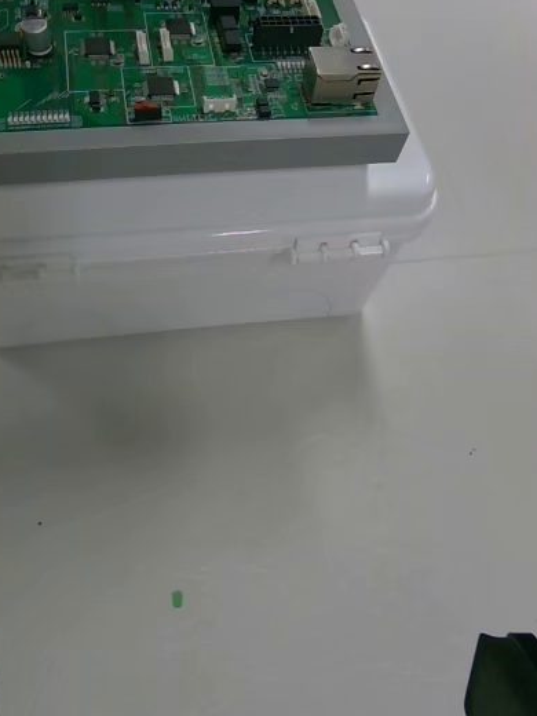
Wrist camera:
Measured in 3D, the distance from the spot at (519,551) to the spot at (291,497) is 130 millimeters.
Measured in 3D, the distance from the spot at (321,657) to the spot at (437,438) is 142 millimeters.
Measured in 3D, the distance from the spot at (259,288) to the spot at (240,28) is 122 millimeters.
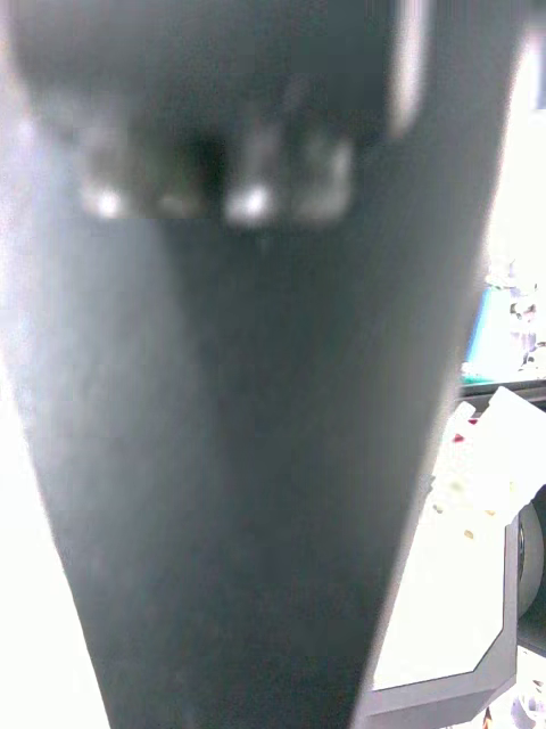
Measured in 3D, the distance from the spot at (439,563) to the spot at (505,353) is 2357 millimeters.
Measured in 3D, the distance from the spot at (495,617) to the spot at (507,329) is 2410 millimeters.
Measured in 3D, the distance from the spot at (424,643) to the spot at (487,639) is 40 millimeters.
